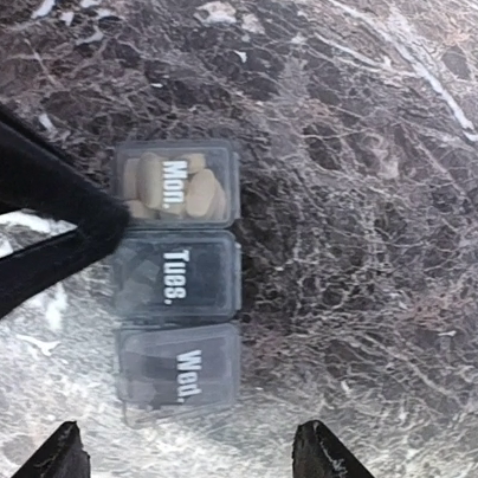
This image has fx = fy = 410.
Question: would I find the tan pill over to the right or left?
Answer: left

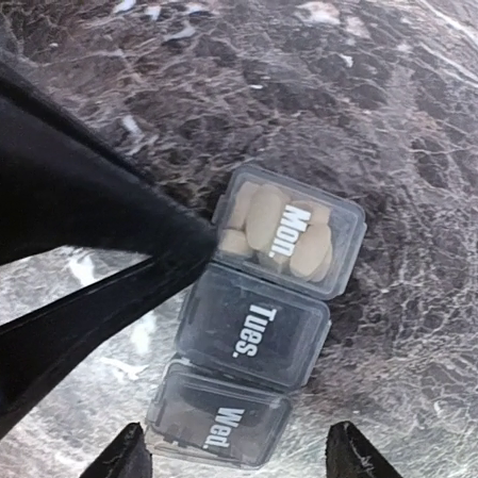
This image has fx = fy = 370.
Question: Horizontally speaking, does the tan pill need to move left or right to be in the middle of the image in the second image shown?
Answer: left

